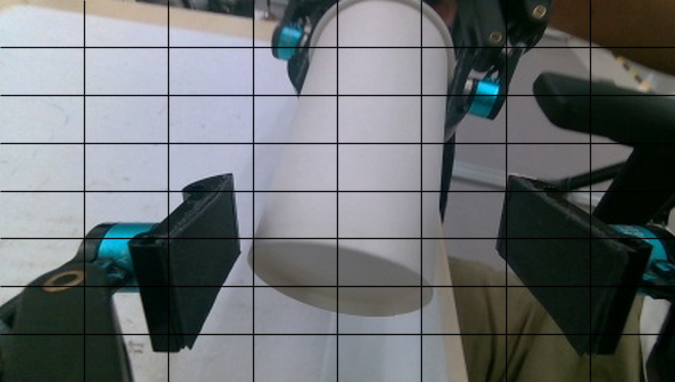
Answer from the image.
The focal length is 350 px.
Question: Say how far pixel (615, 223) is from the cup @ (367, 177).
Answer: 463 mm

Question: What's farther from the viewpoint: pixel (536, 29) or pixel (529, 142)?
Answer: pixel (529, 142)

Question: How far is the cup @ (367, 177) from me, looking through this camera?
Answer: 80 mm

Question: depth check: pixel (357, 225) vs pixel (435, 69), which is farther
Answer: pixel (435, 69)

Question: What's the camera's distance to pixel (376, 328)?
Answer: 196 mm

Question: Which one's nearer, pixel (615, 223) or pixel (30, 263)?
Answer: pixel (30, 263)

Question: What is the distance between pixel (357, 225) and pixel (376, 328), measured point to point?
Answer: 142 mm

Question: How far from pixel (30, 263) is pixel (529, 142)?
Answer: 1818 mm

